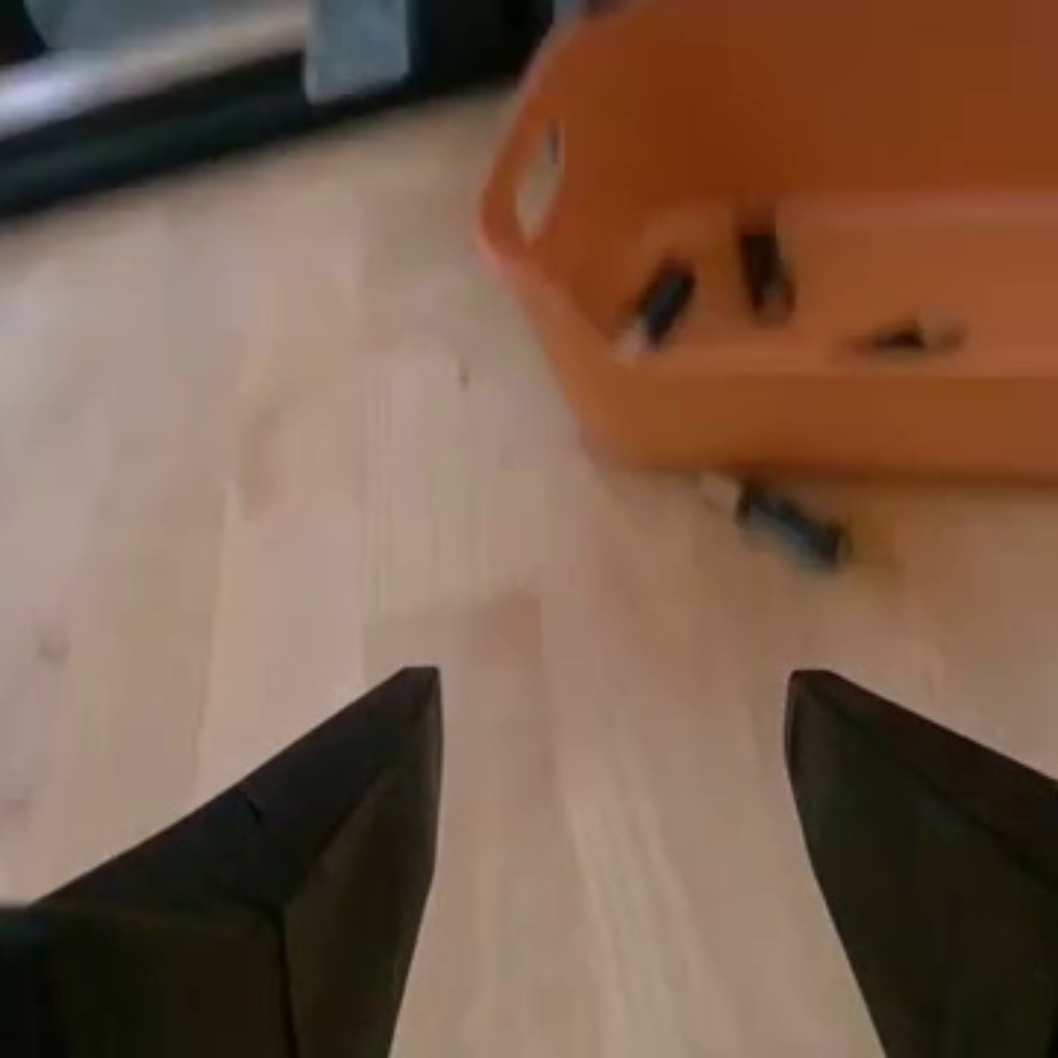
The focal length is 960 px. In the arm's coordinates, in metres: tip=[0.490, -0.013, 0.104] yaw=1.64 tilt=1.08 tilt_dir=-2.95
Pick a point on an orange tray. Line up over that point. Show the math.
Orange tray: pixel (983, 324)
Going straight down, the gripper lands at: (722, 976)
Error right in the picture ≈ 0.097 m
Error up in the picture ≈ 0.172 m
Picture right, in the arm's axes = (cos(yaw), sin(yaw)) = (cos(1.64), sin(1.64)) = (-0.069, 0.998)
Picture up, in the arm's axes = (-sin(yaw), cos(yaw)) = (-0.998, -0.069)
Move = error right · picture right + error up · picture up = 0.097 · (-0.069, 0.998) + 0.172 · (-0.998, -0.069) = (-0.178, 0.085) m
Target = tip + move = (0.490, -0.013) + (-0.178, 0.085) = (0.312, 0.072) m
Length of the move = √((-0.178)² + 0.085²) = 0.197 m
Lined up before moving (within 0.02 m)? 0.197 ≥ 0.02, so no
